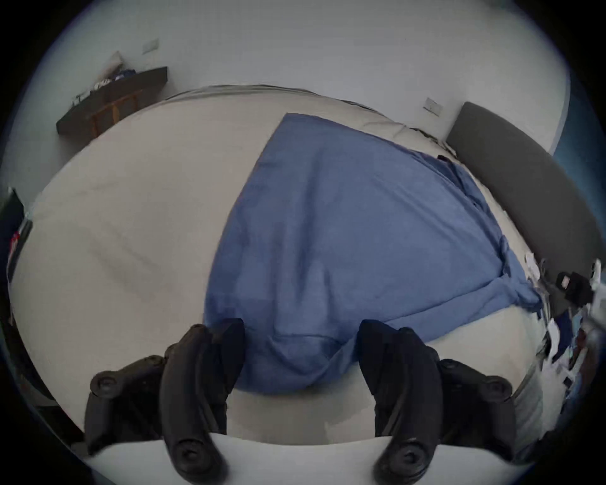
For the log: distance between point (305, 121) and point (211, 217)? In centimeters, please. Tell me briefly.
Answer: As the crow flies, point (305, 121) to point (211, 217) is 32.2 centimeters.
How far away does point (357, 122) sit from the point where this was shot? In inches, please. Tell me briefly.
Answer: From the lens, point (357, 122) is about 19.9 inches away.
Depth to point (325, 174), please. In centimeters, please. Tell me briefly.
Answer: The z-distance from the camera to point (325, 174) is 22.4 centimeters.
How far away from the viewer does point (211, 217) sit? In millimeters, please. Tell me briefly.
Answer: The depth of point (211, 217) is 147 millimeters.
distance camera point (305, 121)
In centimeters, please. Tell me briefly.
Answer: In camera coordinates, point (305, 121) has a depth of 33.6 centimeters.
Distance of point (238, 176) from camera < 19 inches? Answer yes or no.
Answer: Yes.
